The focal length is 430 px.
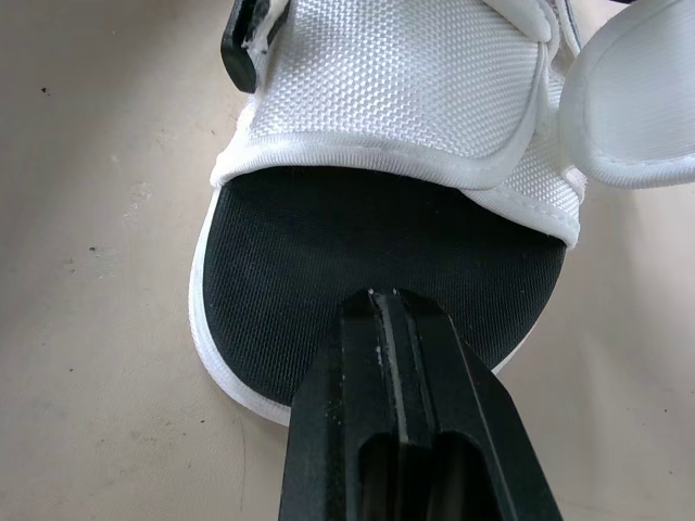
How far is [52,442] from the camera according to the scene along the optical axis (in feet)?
0.321

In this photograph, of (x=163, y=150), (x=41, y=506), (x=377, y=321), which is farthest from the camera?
(x=163, y=150)

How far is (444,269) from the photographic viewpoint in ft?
0.334

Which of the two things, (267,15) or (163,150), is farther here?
(163,150)

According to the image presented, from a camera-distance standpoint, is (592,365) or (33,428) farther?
(592,365)

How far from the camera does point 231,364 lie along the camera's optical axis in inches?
3.82

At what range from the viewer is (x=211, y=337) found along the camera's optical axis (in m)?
0.099

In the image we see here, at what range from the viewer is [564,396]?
13.7 cm

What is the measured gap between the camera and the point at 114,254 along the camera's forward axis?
4.68 inches

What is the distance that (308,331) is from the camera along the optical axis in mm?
93

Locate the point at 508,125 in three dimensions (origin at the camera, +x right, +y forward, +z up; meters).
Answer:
(0.038, 0.099, 0.033)

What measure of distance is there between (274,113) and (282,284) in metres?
0.037

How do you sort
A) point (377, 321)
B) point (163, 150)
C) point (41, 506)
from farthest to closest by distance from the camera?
point (163, 150) → point (41, 506) → point (377, 321)

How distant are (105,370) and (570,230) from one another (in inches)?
4.90

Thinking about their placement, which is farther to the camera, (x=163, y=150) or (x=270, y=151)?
(x=163, y=150)

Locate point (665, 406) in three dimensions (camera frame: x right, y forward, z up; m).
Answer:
(0.113, 0.146, -0.051)

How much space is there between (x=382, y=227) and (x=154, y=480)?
0.081 meters

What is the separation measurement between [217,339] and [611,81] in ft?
0.365

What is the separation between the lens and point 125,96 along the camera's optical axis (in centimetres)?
14.4

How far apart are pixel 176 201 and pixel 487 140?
3.66 inches

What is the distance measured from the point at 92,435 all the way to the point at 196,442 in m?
0.024

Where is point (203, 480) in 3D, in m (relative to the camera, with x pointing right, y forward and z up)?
(-0.035, 0.101, -0.053)

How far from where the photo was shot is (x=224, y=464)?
103 millimetres
